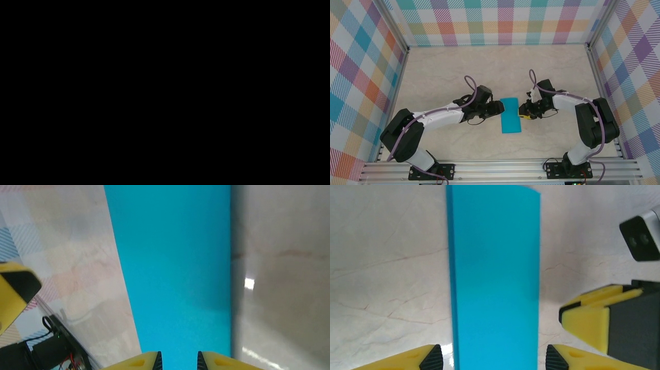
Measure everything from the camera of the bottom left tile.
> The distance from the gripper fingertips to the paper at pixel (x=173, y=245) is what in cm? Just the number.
6
